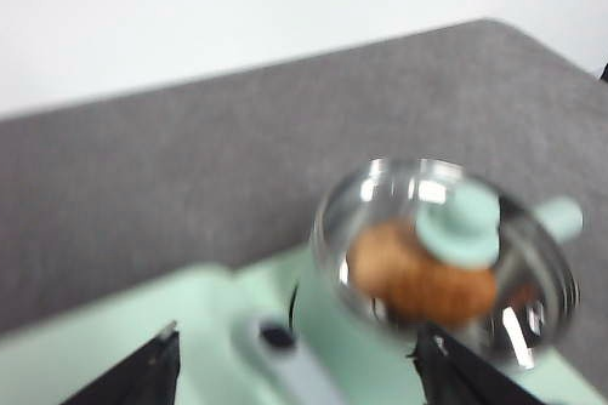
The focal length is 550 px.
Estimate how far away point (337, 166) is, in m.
0.594
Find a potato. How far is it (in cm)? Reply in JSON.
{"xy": [420, 274], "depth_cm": 33.0}
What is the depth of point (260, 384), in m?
0.308
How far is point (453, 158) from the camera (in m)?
0.642
